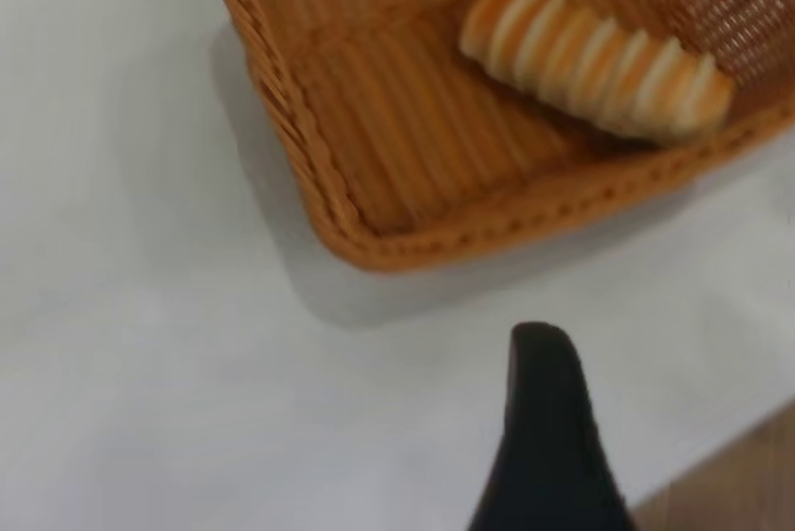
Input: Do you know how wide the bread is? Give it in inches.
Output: 2.1 inches.
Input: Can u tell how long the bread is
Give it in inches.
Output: 5.6 inches.
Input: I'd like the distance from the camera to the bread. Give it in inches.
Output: 18.4 inches.
